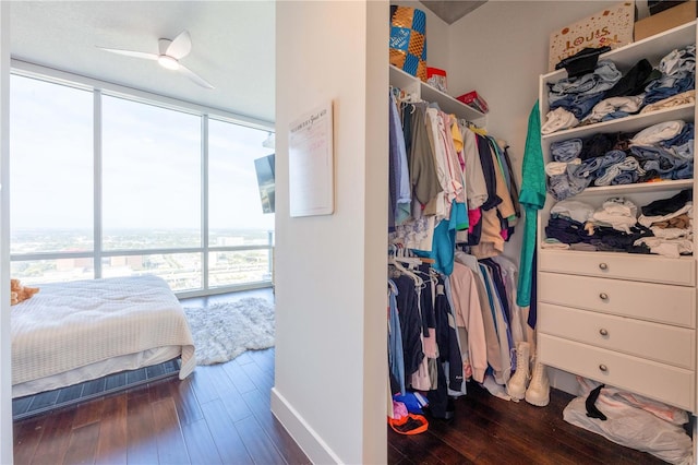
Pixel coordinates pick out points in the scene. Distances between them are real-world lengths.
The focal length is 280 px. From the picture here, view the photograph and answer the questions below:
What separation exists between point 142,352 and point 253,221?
3.09m

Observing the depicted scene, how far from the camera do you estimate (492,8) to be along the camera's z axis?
2.16 metres

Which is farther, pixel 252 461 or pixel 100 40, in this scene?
pixel 100 40

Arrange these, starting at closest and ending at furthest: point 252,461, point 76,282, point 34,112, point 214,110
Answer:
1. point 252,461
2. point 76,282
3. point 34,112
4. point 214,110

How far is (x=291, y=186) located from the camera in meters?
1.46

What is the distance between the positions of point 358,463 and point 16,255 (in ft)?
14.0

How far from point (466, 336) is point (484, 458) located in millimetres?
637

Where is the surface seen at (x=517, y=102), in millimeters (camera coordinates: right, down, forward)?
(1239, -958, 2061)

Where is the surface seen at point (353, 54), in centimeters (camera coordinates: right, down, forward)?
(2, -68, 107)

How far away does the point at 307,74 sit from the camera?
136cm

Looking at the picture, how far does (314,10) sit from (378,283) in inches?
50.2

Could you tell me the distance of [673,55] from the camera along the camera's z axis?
1321mm

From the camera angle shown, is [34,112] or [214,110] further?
[214,110]

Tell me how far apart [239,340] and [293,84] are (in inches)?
87.0

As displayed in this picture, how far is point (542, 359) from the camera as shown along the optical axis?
5.57ft

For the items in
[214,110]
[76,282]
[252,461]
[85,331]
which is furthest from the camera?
[214,110]

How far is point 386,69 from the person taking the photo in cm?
110

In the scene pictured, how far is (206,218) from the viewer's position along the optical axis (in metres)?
4.31

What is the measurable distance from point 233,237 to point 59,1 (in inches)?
122

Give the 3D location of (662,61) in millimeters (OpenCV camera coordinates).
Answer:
(1522, -828, 1360)

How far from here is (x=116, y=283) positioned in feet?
8.57

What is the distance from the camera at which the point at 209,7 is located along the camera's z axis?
7.45ft

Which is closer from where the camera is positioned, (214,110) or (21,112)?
(21,112)
